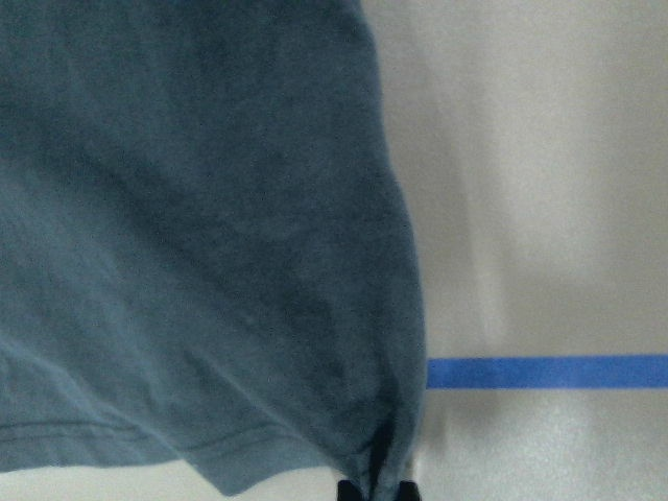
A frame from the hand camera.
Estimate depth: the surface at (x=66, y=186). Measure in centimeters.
about 14.8 cm
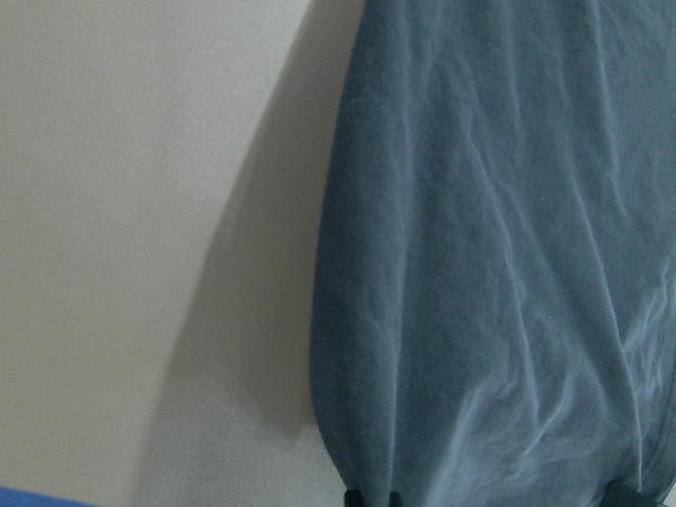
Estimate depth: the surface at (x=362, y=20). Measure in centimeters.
about 18.5 cm
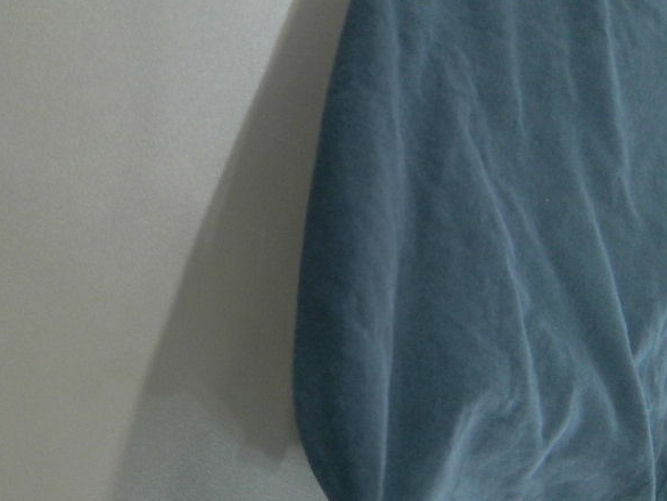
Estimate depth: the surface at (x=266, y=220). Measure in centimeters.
about 17.9 cm
